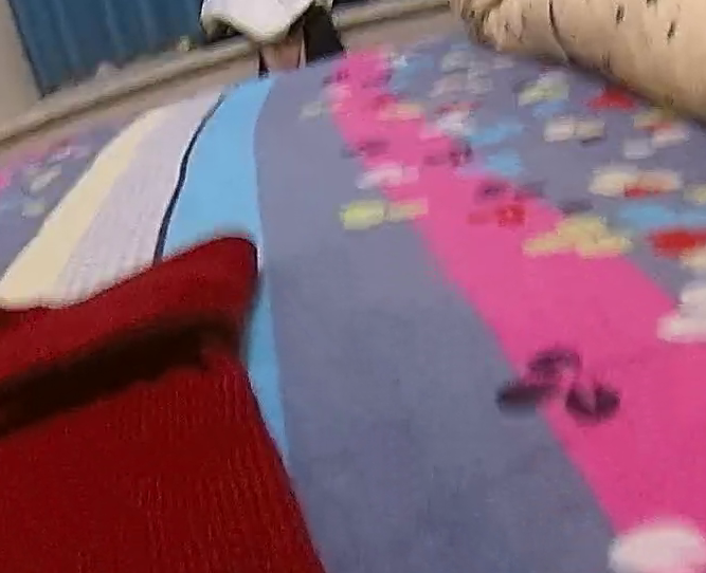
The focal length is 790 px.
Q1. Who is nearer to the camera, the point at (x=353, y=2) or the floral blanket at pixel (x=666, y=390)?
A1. the floral blanket at pixel (x=666, y=390)

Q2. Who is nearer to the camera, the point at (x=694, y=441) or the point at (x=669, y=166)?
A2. the point at (x=694, y=441)

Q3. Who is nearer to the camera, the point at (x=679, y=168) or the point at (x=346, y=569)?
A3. the point at (x=346, y=569)

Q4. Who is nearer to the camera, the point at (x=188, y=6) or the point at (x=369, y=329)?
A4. the point at (x=369, y=329)

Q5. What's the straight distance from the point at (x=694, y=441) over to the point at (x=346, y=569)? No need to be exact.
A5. approx. 6 in

